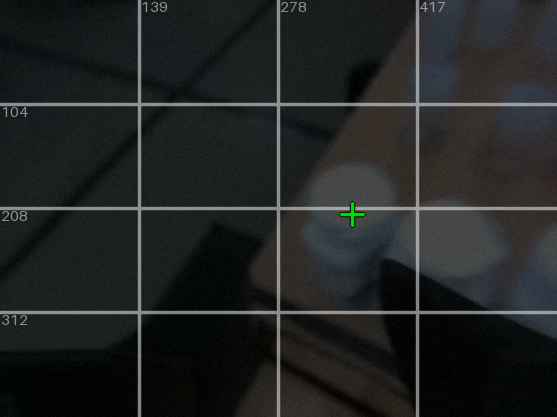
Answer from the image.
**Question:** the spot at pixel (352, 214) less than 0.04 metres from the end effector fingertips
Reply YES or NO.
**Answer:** NO

